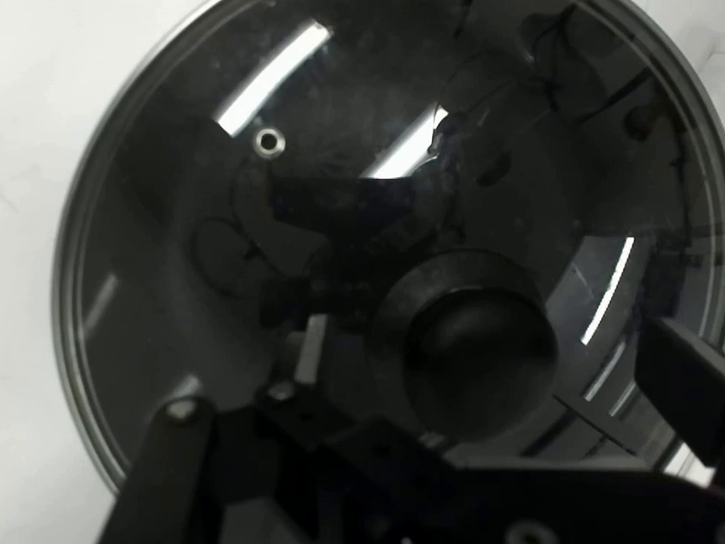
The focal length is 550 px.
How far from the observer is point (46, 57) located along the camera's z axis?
0.849 feet

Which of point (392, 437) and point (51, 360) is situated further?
point (51, 360)

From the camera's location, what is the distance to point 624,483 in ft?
0.301

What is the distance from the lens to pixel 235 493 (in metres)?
0.113

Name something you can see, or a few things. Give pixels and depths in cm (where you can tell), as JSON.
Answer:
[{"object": "knob", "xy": [480, 367], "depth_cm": 15.2}, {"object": "lid", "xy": [153, 249]}]

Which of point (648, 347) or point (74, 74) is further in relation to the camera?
point (74, 74)

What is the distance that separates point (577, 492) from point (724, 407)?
55mm

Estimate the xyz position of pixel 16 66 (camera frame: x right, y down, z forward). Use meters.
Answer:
(-0.157, -0.094, 0.258)

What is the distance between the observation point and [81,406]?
0.191 meters

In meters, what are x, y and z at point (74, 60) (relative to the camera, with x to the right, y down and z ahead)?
(-0.133, -0.098, 0.261)

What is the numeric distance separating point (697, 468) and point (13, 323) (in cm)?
42.8

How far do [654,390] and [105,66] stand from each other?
0.264 meters

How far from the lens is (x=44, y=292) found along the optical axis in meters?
0.283

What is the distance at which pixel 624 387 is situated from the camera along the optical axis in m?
0.230

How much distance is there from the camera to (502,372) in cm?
15.3

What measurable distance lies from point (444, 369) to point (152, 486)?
0.274 ft

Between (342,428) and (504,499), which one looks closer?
(504,499)

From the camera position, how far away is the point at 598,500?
88 millimetres
